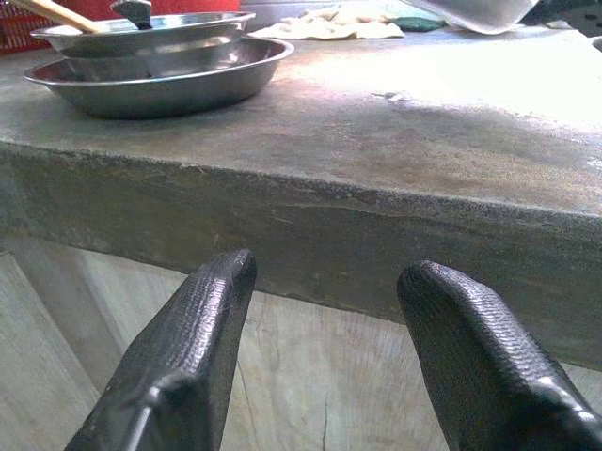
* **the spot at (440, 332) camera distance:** 8 centimeters
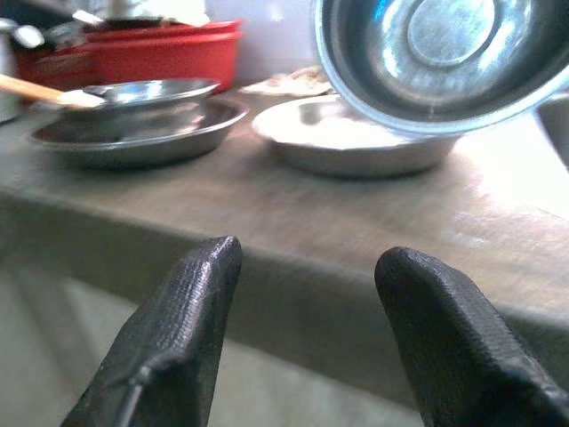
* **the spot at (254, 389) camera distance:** 27 centimeters
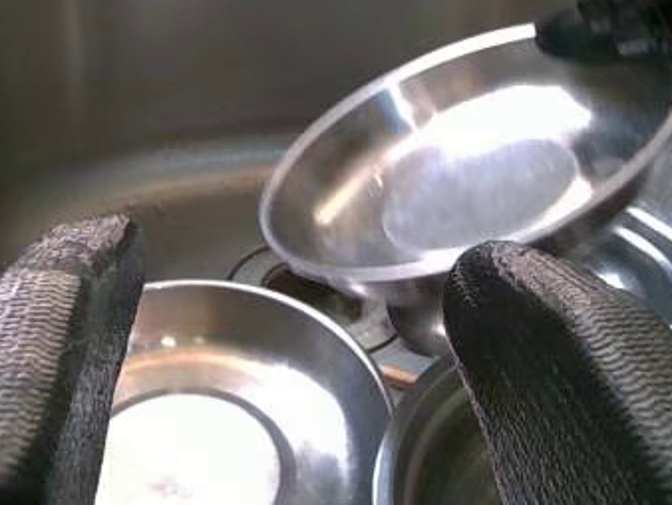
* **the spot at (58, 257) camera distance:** 8 centimeters
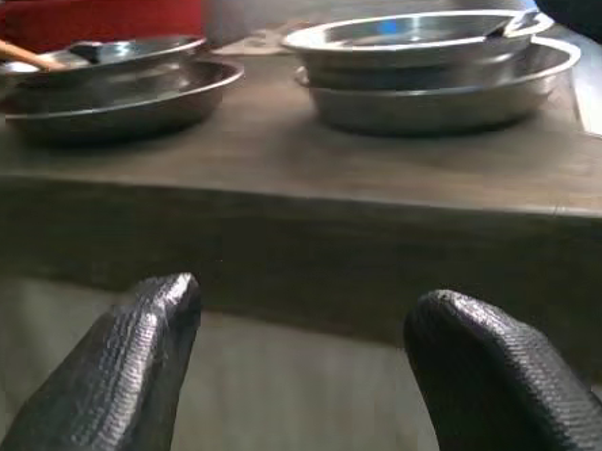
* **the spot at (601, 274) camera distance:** 21 centimeters
